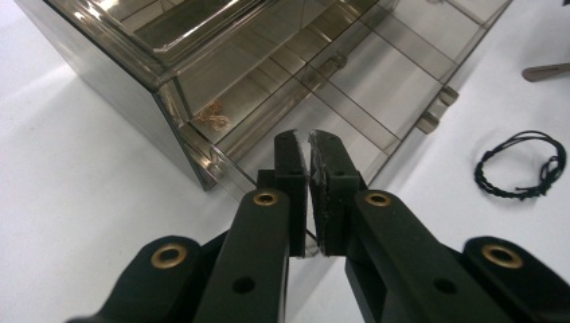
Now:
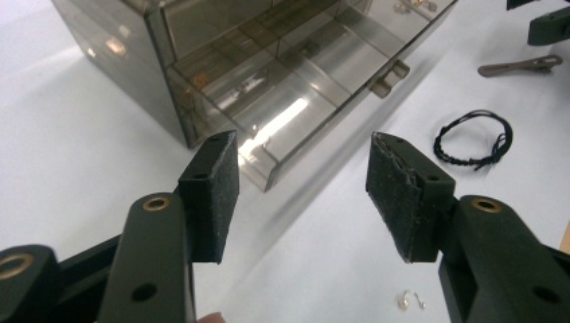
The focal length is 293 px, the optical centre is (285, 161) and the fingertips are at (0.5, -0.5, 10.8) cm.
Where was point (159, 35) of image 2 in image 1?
[171, 103]
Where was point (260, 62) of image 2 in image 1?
[287, 89]
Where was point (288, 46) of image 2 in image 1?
[312, 69]
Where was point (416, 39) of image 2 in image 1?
[467, 58]
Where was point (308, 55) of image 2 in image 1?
[333, 70]
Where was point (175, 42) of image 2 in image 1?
[190, 101]
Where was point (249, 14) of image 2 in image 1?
[277, 42]
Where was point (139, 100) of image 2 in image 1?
[143, 132]
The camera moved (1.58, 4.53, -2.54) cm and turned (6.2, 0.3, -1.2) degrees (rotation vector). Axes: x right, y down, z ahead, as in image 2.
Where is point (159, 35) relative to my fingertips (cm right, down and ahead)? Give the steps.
Same point in image 1: (171, 103)
Lens distortion: small
Without the rotation = (171, 103) rotated by (-6.2, -0.3, 1.2) degrees = (172, 133)
Parallax in y = 133 - 35 = 98 px
Pixels from centre = 133 - 161 = -28 px
Depth = (focal length * move down - pixels from centre * move ahead) / parallax = (293 * 4.53 - (-28) * (-2.54)) / 98 = (1327.29 - 71.12) / 98 = 1256.17 / 98 = 12.8 cm
Right of the camera = (x - centre x) * depth / focal length = (159 - 285) * 12.8 / 293 = -5.5 cm
Down from the camera = (y - centre y) * depth / focal length = (35 - 161) * 12.8 / 293 = -5.5 cm
From the fingertips = (right, down, depth) - fingertips = (-5.5, -5.5, 12.8) - (0.5, -0.5, 10.8) = (-6.0, -5.0, 2.0) cm
Between the fingers? no
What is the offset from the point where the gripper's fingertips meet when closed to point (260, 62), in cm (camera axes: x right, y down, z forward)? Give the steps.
Same point in image 1: (287, 89)
Lens distortion: small
Without the rotation = (287, 89) rotated by (-6.2, -0.3, 1.2) degrees = (287, 122)
Parallax in y = 122 - 62 = 60 px
Pixels from centre = 122 - 161 = -39 px
Depth = (focal length * move down - pixels from centre * move ahead) / parallax = (293 * 4.53 - (-39) * (-2.54)) / 60 = (1327.29 - 99.06) / 60 = 1228.23 / 60 = 20.5 cm
Right of the camera = (x - centre x) * depth / focal length = (260 - 285) * 20.5 / 293 = -1.7 cm
Down from the camera = (y - centre y) * depth / focal length = (62 - 161) * 20.5 / 293 = -6.9 cm
From the fingertips = (right, down, depth) - fingertips = (-1.7, -6.9, 20.5) - (0.5, -0.5, 10.8) = (-2.2, -6.4, 9.7) cm
Between the fingers? no
